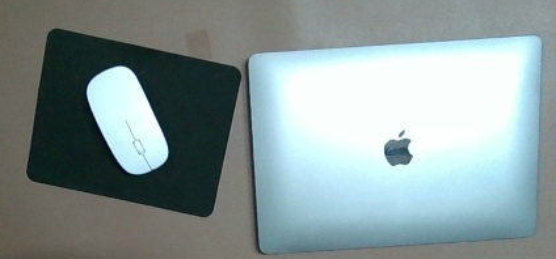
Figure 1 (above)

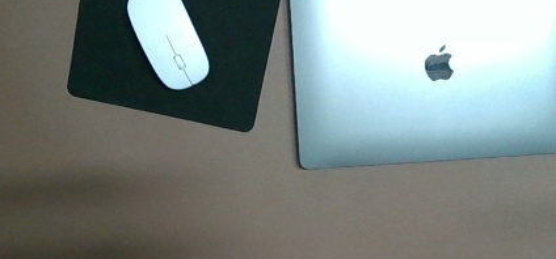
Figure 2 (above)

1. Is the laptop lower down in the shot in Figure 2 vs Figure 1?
No.
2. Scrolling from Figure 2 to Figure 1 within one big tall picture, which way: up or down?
Up.
